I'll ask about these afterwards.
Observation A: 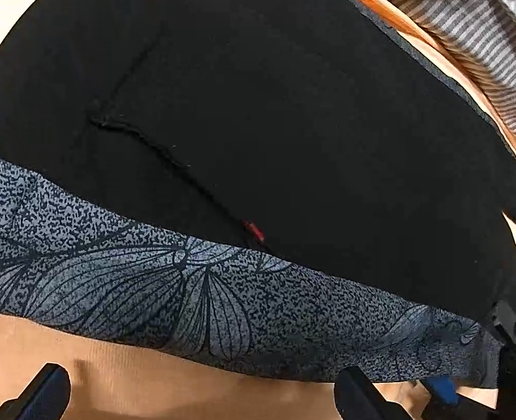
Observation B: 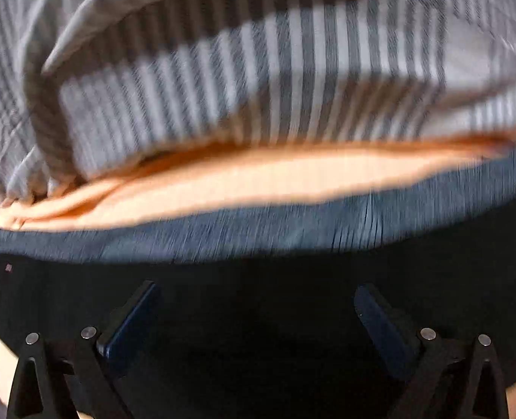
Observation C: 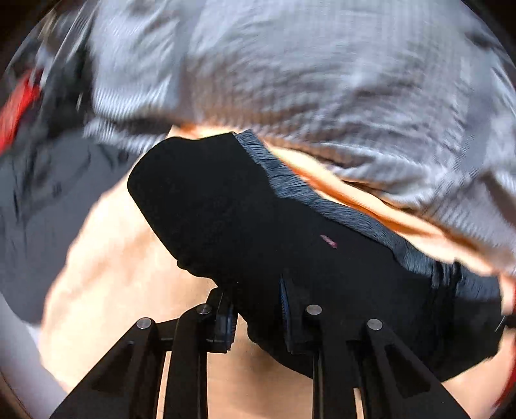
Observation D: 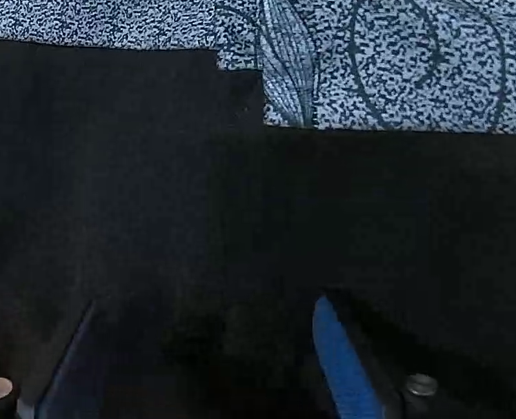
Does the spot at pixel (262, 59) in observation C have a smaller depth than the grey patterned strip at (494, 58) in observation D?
No
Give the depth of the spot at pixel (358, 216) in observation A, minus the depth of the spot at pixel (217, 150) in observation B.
-3.5 in
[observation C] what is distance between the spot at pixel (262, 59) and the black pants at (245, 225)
~6.4 in
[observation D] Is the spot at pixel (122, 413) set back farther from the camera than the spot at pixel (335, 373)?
Yes
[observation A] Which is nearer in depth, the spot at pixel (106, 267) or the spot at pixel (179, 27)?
The spot at pixel (106, 267)
